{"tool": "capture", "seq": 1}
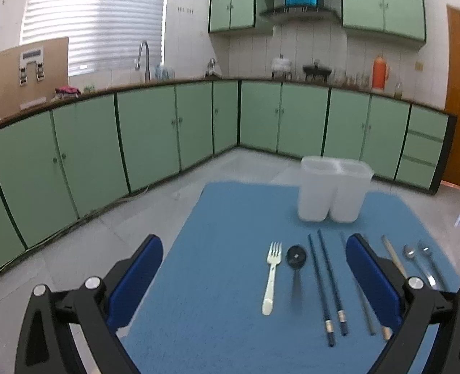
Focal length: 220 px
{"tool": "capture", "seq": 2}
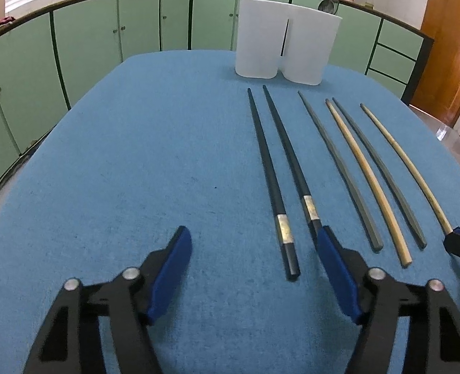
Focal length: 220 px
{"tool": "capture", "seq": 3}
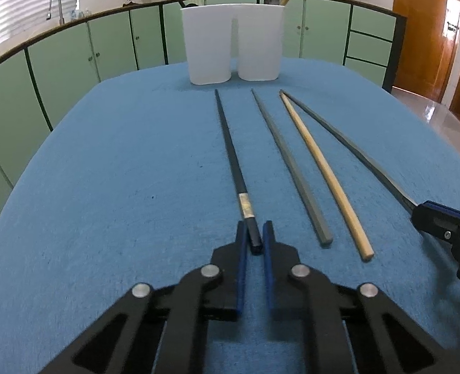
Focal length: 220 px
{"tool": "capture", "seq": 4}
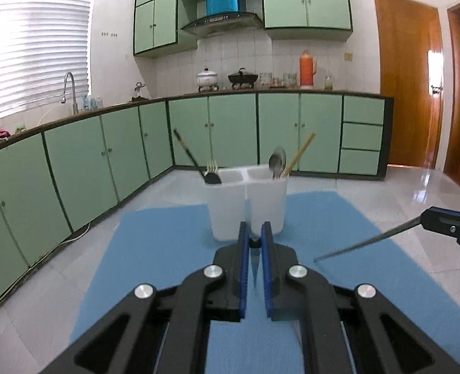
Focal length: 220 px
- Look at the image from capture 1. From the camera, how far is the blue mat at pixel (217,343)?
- It's roughly 0.234 m from the lens.
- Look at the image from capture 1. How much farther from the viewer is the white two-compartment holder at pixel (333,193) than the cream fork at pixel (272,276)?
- 0.083 m more distance.
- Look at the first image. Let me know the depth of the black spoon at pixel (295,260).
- Around 0.350 m.
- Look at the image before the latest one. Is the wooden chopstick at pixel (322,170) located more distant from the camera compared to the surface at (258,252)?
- yep
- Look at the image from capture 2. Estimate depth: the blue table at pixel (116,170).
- Somewhere near 0.166 m.
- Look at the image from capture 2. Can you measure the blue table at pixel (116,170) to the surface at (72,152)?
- About 0.069 m apart.
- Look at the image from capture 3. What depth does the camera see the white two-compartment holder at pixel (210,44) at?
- I'd estimate 0.264 m.
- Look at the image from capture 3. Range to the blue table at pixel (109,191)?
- The depth is 0.164 m.
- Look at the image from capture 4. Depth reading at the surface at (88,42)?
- It's 1.478 m away.
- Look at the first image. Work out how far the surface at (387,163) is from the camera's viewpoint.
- Estimated at 1.565 m.
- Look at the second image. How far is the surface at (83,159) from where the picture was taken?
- It's about 0.174 m away.
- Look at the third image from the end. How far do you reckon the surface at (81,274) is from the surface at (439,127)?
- It's about 2.708 m.
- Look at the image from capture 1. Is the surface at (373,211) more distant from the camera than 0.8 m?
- nope
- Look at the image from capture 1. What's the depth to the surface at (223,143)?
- 2.209 m from the camera.
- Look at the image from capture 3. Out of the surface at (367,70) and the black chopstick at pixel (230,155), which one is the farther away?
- Farther: the surface at (367,70)
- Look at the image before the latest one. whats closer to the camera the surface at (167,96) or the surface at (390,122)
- The surface at (390,122) sits closer.
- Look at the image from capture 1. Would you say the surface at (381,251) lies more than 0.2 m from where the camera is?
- yep
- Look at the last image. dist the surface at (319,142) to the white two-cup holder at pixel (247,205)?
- It's about 1.586 m.
